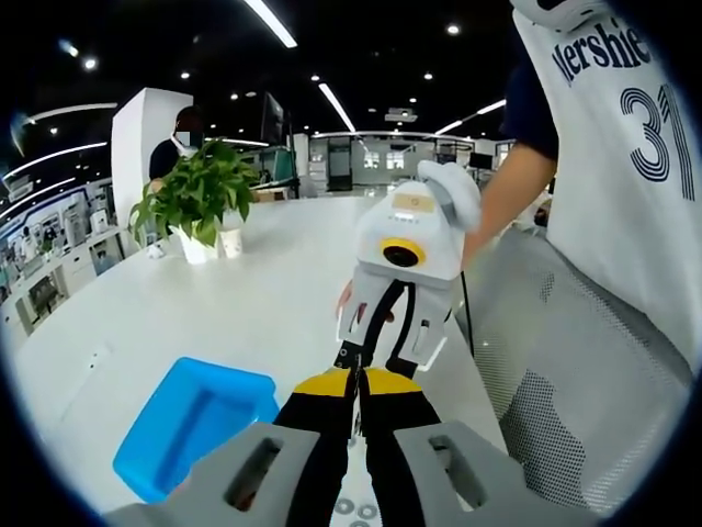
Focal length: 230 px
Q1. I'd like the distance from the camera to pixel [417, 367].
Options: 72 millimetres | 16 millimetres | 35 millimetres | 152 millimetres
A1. 152 millimetres

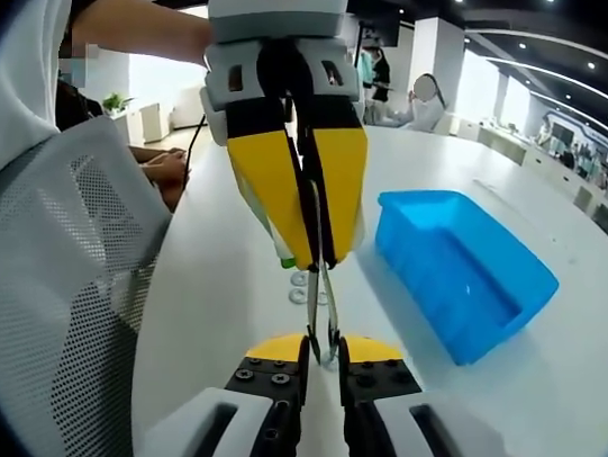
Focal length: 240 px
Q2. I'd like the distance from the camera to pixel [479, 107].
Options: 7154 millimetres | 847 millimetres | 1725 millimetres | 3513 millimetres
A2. 3513 millimetres

